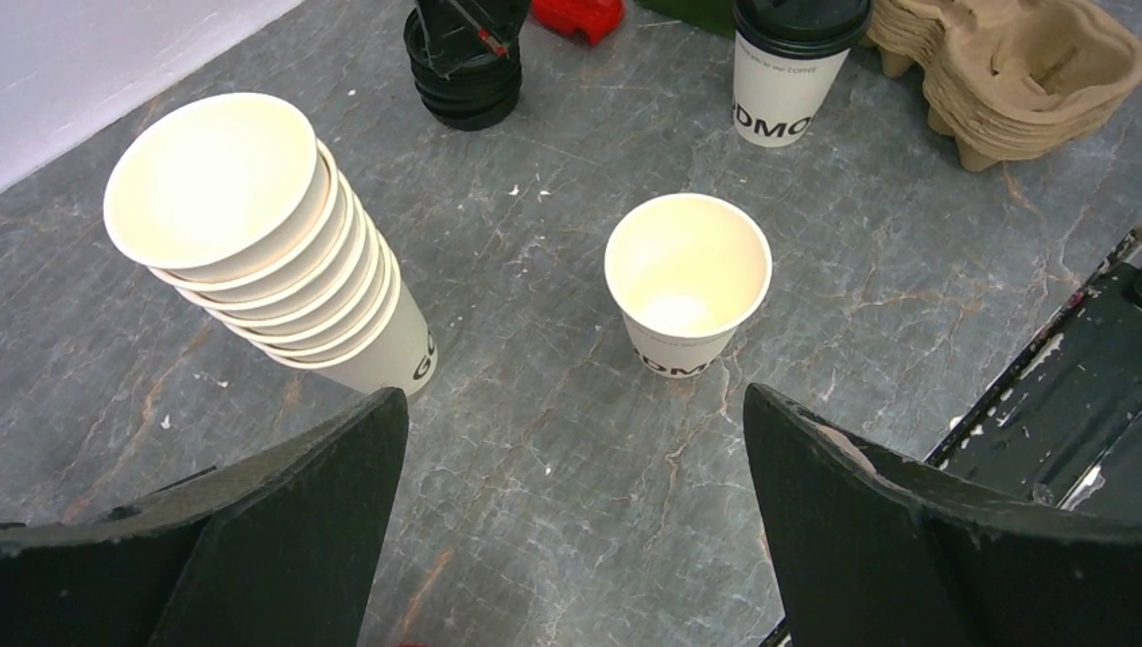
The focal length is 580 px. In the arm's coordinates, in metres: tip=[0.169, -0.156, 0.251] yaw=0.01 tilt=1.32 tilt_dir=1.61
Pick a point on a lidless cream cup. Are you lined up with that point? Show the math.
Lidless cream cup: at (687, 285)
Spot straight below the gripper: (618, 514)
Offset right in the image: about 0.053 m
Offset up in the image: about 0.140 m
Image right, in the arm's axes = (cos(yaw), sin(yaw)) = (cos(0.01), sin(0.01)) = (1.000, 0.010)
Image up, in the arm's axes = (-sin(yaw), cos(yaw)) = (-0.010, 1.000)
Move = offset right * image right + offset up * image up = 0.053 * (1.000, 0.010) + 0.140 * (-0.010, 1.000) = (0.052, 0.141) m
Goal = tip + move = (0.169, -0.156) + (0.052, 0.141) = (0.221, -0.015) m
Distance to move = sqrt(0.052^2 + 0.141^2) = 0.150 m
Lined up (within 0.02 m)? 0.150 >= 0.02, so no
